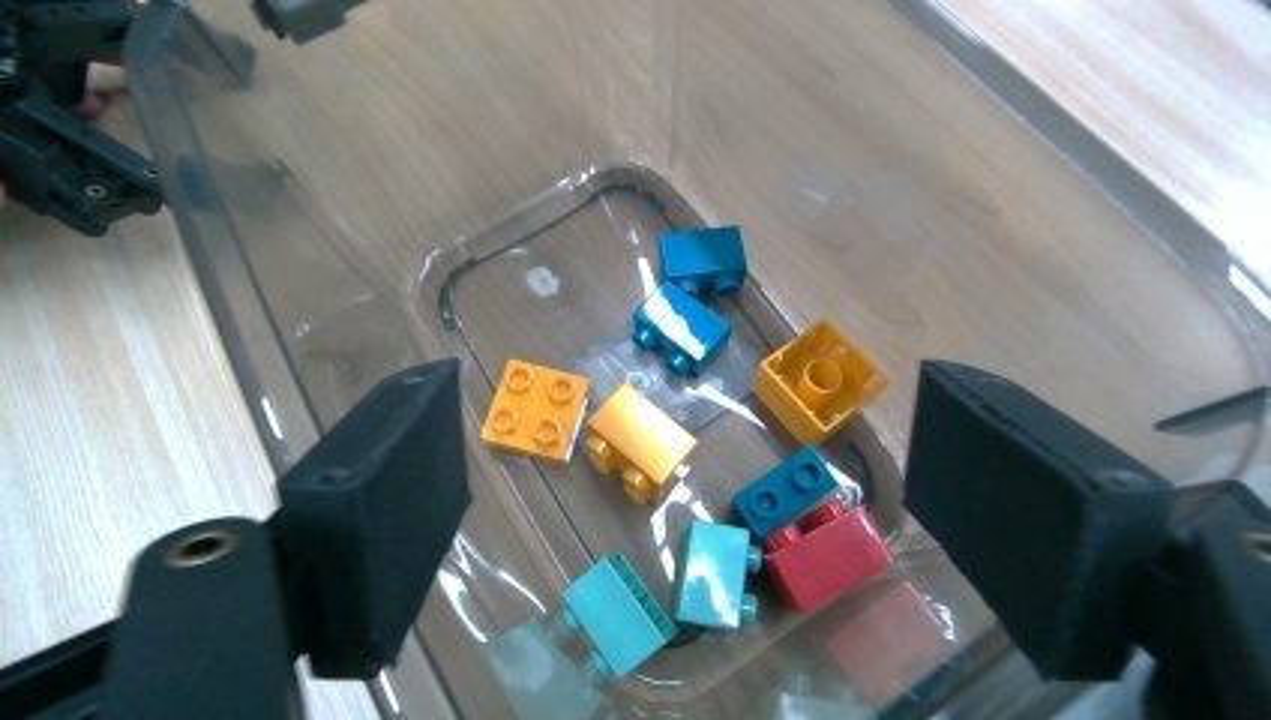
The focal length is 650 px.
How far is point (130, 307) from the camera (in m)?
0.277
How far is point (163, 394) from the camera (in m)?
0.260
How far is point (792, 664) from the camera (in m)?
0.210
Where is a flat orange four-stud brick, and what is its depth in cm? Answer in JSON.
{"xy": [535, 409], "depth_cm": 23.3}
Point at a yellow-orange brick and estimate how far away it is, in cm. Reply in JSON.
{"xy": [819, 376], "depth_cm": 23.1}
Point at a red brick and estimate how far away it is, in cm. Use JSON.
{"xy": [828, 550], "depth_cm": 19.0}
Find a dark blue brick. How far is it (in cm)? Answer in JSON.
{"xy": [786, 493], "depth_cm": 20.7}
